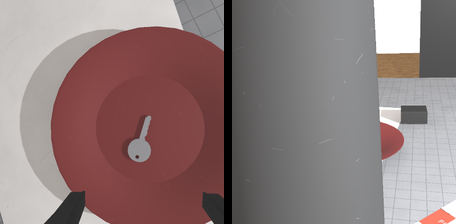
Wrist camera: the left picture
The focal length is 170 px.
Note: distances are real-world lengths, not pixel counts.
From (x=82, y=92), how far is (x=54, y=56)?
0.194 ft

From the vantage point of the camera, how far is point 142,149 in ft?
0.556

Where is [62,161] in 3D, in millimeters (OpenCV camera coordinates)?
(-50, 50, 172)

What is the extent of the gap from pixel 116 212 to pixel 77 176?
52mm

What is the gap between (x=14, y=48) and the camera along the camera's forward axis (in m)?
0.204

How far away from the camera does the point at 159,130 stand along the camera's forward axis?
0.169 meters

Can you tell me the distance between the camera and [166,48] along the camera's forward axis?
0.520ft

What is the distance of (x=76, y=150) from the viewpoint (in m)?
0.176

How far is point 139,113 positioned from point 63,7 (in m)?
0.147

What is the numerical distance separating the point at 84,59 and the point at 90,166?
0.356 ft

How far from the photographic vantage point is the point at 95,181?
6.81 inches

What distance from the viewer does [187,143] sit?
0.539 ft

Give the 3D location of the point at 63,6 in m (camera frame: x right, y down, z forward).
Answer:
(-0.054, -0.119, 0.193)

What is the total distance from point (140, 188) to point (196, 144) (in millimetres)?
72

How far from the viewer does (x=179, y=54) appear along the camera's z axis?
0.514 feet

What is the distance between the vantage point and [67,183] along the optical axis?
6.70 inches

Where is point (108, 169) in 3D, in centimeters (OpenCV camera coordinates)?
(-0.4, 6.1, 17.7)
